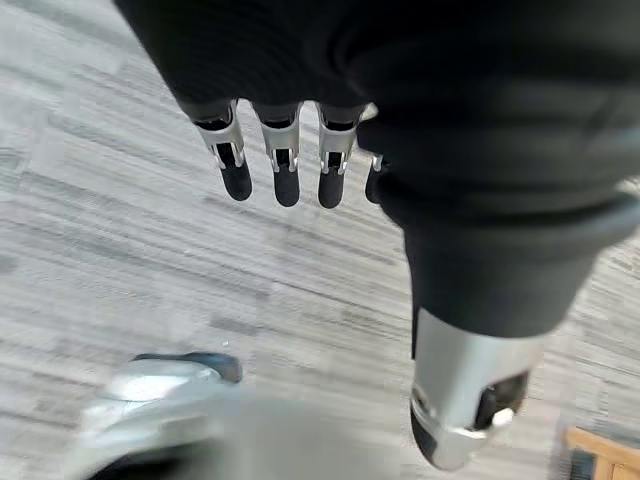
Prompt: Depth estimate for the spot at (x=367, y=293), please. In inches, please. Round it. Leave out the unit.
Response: 23

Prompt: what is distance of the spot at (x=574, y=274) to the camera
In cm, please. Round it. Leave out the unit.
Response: 6

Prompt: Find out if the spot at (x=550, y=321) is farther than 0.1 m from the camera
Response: no

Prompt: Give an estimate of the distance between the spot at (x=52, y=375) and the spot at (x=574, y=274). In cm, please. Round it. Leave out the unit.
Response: 64

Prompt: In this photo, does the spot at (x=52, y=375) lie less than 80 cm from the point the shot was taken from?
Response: yes

